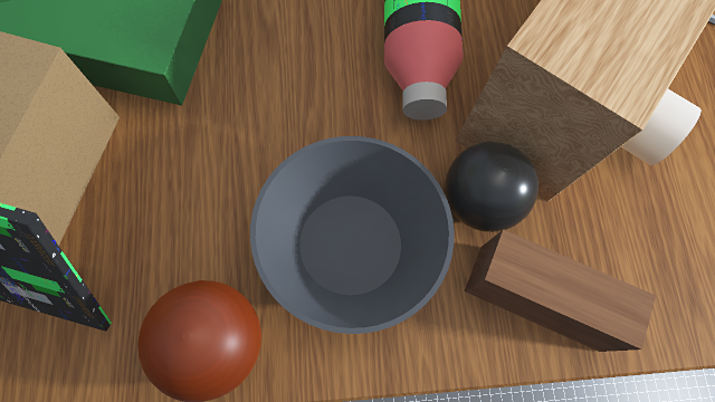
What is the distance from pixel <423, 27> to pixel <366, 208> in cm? 12.7
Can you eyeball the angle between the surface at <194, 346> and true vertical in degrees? 79
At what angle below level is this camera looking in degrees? 72
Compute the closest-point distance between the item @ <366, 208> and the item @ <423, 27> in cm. 3.6
